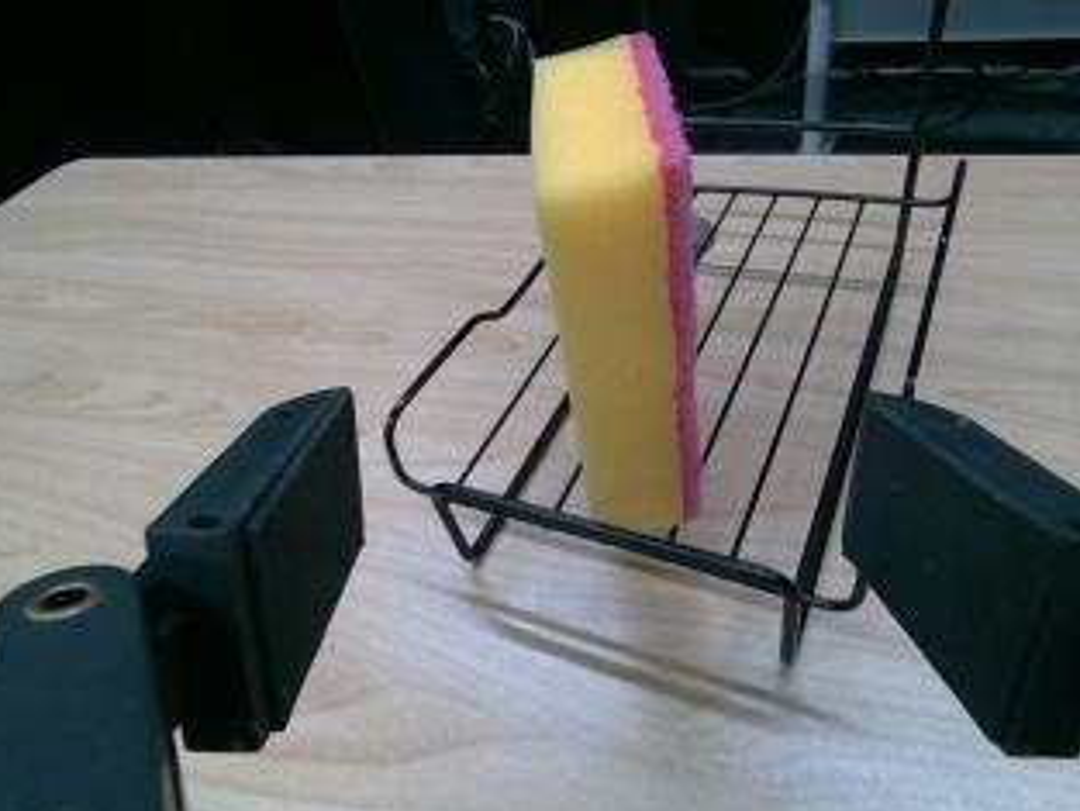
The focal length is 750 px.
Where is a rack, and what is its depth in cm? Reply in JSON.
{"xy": [802, 250], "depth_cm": 34.4}
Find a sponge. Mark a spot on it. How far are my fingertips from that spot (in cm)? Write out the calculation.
Where the fingertips would meet: at (603, 457), depth: about 11.2 cm
Sponge: at (609, 146), depth: about 14.6 cm
Ahead = object depth - fingertip depth = 14.6 - 11.2 = 3.4 cm
Right of the fingertips: about 0.4 cm
Down from the fingertips: about -5.9 cm
Straight-line distance = sqrt(ahead^2 + right^2 + down^2) = sqrt(3.4^2 + 0.4^2 + (-5.9)^2) = 6.8 cm
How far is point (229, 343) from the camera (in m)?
0.387
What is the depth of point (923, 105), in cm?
27.3
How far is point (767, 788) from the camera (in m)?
0.191
